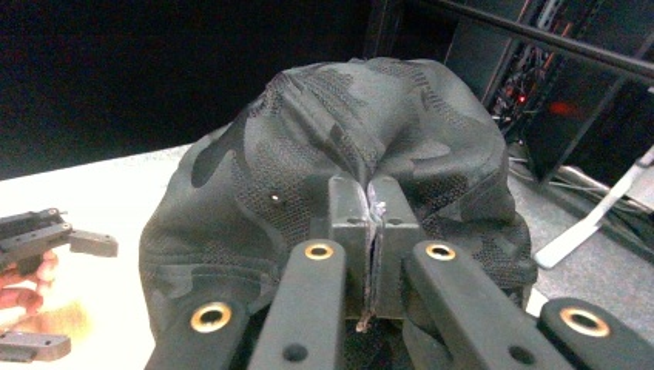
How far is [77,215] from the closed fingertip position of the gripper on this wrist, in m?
0.499

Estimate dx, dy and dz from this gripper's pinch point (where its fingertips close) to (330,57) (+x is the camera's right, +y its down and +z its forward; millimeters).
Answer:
(9, -522, 1249)

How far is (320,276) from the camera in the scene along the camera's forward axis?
0.067m

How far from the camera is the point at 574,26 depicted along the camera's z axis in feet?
5.269

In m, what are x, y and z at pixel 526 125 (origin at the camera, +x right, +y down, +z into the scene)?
(1.130, -0.333, 1.881)

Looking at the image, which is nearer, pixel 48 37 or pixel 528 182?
pixel 48 37

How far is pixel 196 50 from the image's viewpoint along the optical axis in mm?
1043

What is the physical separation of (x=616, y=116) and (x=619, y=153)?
0.175m

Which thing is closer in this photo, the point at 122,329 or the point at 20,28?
the point at 122,329

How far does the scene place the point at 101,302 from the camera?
367 mm

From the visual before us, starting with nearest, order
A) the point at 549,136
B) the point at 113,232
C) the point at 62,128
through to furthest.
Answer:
the point at 113,232 → the point at 62,128 → the point at 549,136

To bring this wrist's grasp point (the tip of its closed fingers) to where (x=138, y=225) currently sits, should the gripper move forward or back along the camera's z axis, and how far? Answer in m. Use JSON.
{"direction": "forward", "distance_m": 0.345}

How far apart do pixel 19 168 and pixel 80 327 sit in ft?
3.017

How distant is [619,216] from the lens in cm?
163.9

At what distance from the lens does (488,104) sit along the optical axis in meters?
1.392

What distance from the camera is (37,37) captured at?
0.816 meters

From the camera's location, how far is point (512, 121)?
5.791ft

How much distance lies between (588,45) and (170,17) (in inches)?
44.08

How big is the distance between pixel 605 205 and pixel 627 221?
37.3 cm

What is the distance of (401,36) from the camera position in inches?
56.63

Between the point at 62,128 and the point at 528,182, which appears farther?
the point at 528,182

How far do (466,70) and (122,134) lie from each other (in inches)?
50.19

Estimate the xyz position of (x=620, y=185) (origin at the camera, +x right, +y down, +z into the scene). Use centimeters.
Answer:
(117.8, 0.5, 133.1)

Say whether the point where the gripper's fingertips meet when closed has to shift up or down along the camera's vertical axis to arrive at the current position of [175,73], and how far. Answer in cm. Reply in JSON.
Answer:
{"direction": "up", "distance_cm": 35.7}

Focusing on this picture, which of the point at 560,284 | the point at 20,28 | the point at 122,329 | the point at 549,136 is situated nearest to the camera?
the point at 122,329

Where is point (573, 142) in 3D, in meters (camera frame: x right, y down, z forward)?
(1.020, -0.174, 1.376)

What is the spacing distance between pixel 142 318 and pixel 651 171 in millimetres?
1698
